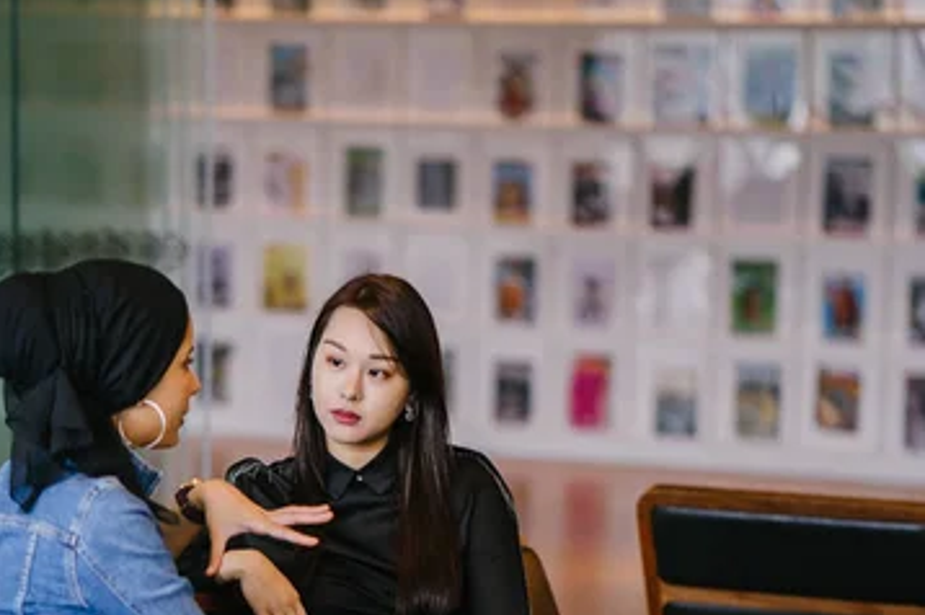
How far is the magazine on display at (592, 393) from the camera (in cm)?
1190.6
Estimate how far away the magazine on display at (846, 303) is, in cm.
1143.0
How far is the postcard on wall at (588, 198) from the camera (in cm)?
1175.0
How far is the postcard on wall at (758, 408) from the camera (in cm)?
1162.5
